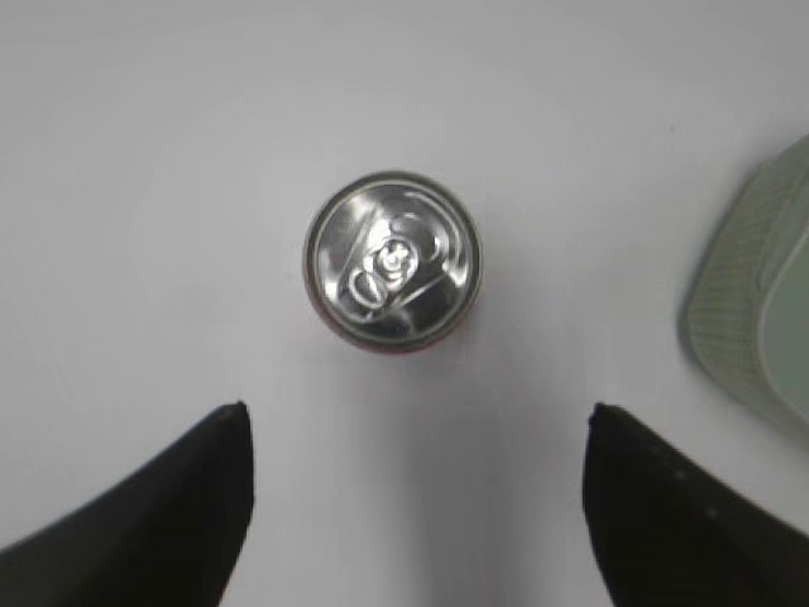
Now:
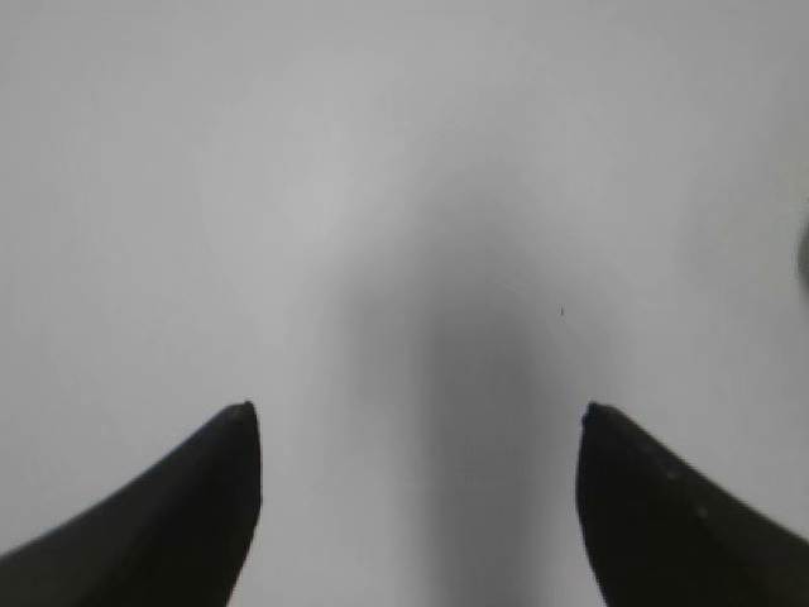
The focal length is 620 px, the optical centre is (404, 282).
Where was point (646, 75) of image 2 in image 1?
[524, 169]
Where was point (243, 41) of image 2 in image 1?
[149, 167]
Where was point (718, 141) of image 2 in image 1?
[597, 222]
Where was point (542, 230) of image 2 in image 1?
hidden
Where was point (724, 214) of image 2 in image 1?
[612, 288]
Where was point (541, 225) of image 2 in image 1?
hidden
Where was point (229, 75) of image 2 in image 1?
[137, 198]
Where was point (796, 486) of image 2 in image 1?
hidden
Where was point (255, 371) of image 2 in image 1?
hidden
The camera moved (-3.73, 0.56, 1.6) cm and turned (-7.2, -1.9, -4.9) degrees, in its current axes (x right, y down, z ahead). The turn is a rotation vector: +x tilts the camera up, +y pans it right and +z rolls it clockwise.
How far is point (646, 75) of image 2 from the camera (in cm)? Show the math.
Same point in image 1: (524, 169)
Lens distortion: small
With the camera's turn undone = (524, 169) rotated by (7.2, 1.9, 4.9) degrees = (563, 97)
Disparity in x = 563 − 646 = -83 px
Pixels from centre = 563 − 404 = 159 px
Depth = (focal length × move right − pixels from centre × move ahead) ÷ disparity = (620 × (-3.73) − 159 × 1.6) ÷ (-83) = (-2312.6 − 254.4) ÷ (-83) = -2567 ÷ (-83) = 30.9 cm
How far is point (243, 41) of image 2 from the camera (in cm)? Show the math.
Same point in image 1: (149, 167)
Lens distortion: small
With the camera's turn undone = (149, 167) rotated by (7.2, 1.9, 4.9) degrees = (179, 65)
Disparity in x = 179 − 243 = -64 px
Pixels from centre = 179 − 404 = -225 px
Depth = (focal length × move right − pixels from centre × move ahead) ÷ disparity = (620 × (-3.73) − (-225) × 1.6) ÷ (-64) = (-2312.6 − (-360)) ÷ (-64) = -1952.6 ÷ (-64) = 30.5 cm
